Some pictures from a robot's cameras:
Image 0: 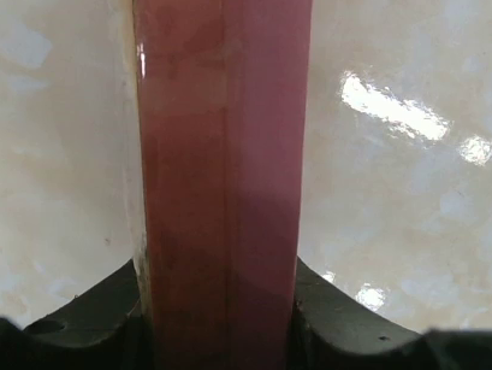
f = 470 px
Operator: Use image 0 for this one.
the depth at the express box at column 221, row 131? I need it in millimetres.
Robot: 66 millimeters
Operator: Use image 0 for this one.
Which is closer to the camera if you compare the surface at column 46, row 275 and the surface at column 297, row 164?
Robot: The surface at column 297, row 164
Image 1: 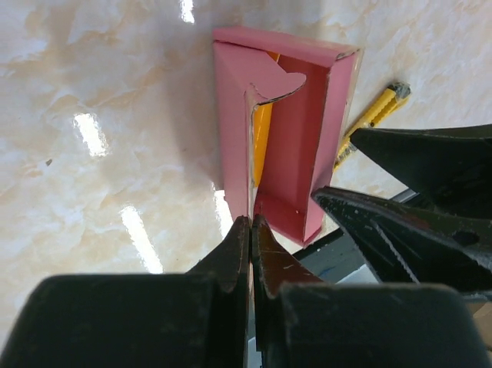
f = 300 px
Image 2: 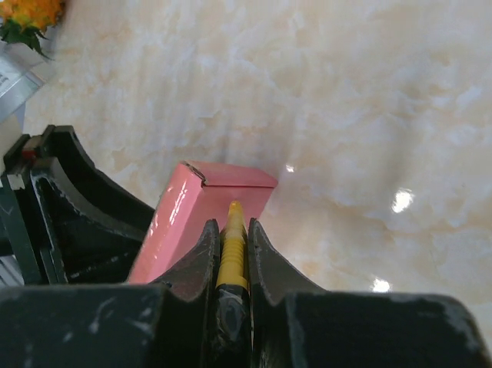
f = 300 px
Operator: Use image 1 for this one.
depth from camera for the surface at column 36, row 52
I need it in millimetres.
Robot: 141 millimeters
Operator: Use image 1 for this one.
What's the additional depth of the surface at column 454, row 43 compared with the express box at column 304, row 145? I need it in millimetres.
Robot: 135 millimeters
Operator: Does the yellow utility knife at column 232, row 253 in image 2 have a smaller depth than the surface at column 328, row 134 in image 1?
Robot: Yes
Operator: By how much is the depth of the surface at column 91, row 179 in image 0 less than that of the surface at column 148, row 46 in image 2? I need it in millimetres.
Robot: 171 millimeters
